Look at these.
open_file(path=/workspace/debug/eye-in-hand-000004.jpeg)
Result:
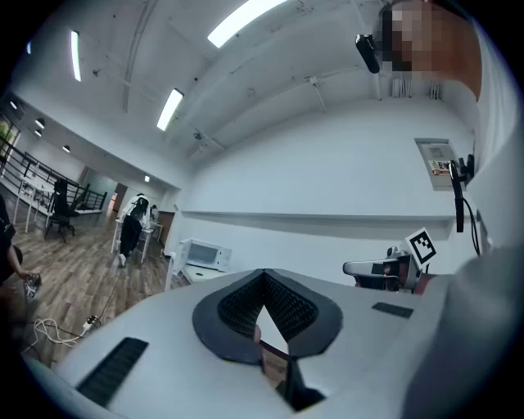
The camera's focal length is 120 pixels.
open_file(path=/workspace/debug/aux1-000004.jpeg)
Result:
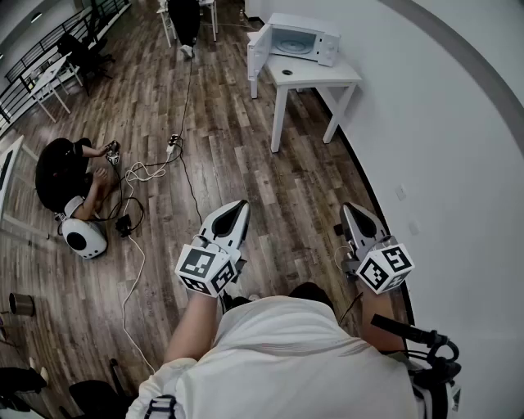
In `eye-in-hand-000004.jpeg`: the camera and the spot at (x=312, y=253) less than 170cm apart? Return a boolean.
true
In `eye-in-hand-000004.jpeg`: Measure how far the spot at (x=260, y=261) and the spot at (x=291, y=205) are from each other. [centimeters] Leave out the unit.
64
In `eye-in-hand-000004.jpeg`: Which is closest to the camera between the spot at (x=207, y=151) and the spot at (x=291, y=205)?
spot at (x=291, y=205)
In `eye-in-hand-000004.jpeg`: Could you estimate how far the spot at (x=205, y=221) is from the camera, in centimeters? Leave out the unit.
219
